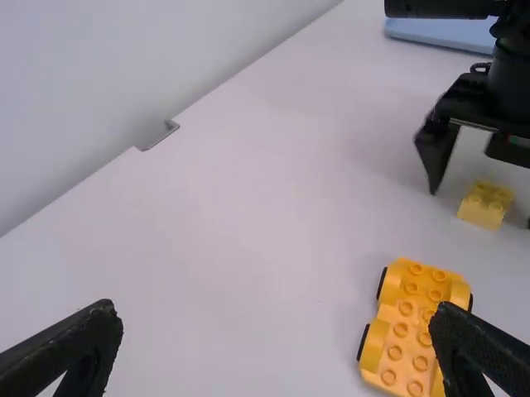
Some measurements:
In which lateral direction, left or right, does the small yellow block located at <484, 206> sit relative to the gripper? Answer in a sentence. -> Pretty sure it's right.
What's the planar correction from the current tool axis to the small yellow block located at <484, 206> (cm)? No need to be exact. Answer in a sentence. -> The gripper should go 18 cm right and 5 cm down.
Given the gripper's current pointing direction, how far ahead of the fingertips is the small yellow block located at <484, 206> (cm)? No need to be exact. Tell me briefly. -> Approximately 17 cm.
